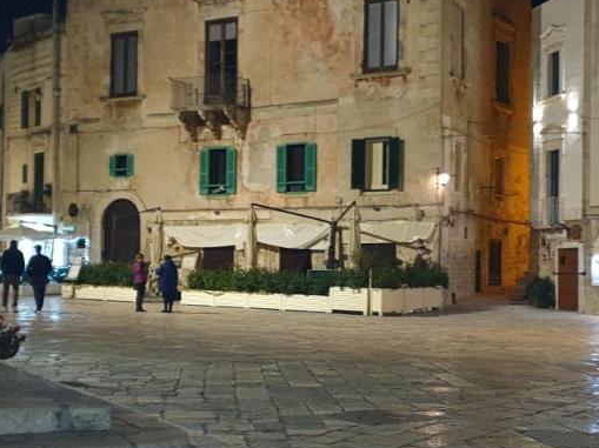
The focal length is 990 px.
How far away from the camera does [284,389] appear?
9.68 metres

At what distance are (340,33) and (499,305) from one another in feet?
30.7

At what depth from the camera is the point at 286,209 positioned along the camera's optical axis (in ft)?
97.8

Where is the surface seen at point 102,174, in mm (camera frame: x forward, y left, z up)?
(33610, 6589, 1661)

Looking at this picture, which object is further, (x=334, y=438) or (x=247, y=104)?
(x=247, y=104)

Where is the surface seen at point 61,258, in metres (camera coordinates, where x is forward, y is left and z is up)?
(35.64, 8.45, -1.21)

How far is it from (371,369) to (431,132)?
17.1 m

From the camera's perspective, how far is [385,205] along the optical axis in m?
28.7

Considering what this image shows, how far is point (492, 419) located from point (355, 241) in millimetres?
20888

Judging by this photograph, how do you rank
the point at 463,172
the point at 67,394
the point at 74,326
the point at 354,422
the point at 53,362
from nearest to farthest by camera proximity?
the point at 67,394 → the point at 354,422 → the point at 53,362 → the point at 74,326 → the point at 463,172

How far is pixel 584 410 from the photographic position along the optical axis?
28.7 feet

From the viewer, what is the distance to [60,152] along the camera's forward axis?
3523cm

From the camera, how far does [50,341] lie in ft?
47.7

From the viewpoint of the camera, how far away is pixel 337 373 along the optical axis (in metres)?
11.2

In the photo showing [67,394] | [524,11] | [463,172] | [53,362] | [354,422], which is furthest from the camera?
[524,11]

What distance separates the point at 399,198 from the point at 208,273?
605 centimetres

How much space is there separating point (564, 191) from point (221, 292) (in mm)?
10491

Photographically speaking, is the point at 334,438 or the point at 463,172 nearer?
the point at 334,438

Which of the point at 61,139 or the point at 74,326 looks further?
the point at 61,139

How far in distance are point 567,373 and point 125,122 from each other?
23.8 metres

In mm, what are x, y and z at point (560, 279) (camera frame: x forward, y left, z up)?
(27723, -7344, -1551)

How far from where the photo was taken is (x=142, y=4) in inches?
1302

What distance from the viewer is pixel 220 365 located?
11.7 m
